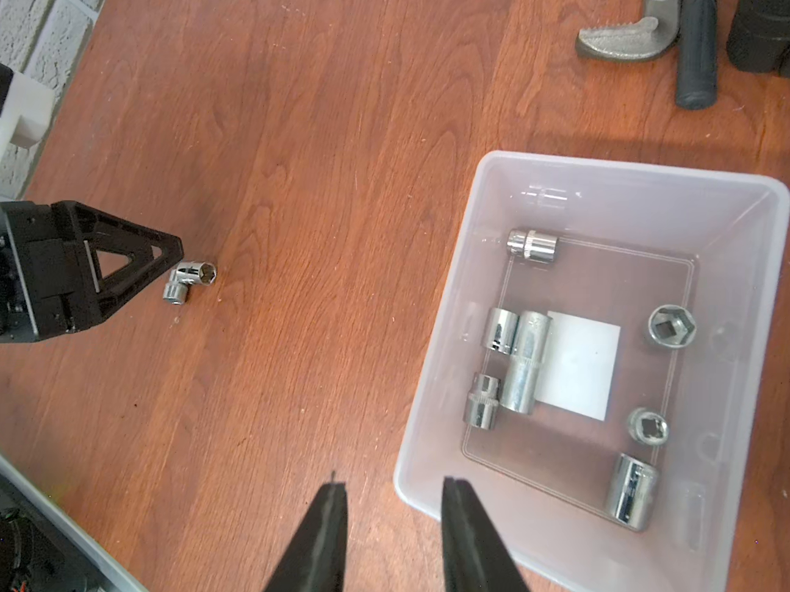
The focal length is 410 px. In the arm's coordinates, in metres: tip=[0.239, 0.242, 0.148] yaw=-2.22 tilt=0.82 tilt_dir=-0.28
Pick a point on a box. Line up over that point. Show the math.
Box: at (768, 213)
Going straight down, the gripper lands at: (495, 449)
Gap right in the picture ≈ 0.111 m
Gap up in the picture ≈ 0.083 m
Picture right, in the arm's axes = (cos(yaw), sin(yaw)) = (cos(-2.22), sin(-2.22)) = (-0.605, -0.797)
Picture up, in the arm's axes = (-sin(yaw), cos(yaw)) = (0.797, -0.605)
Move = gap right · picture right + gap up · picture up = 0.111 · (-0.605, -0.797) + 0.083 · (0.797, -0.605) = (-0.001, -0.139) m
New position = tip + move = (0.239, 0.242) + (-0.001, -0.139) = (0.238, 0.103) m
Distance to move = √((-0.001)² + (-0.139)²) = 0.139 m
Lined up already (within 0.02 m)? 0.139 ≥ 0.02, so no
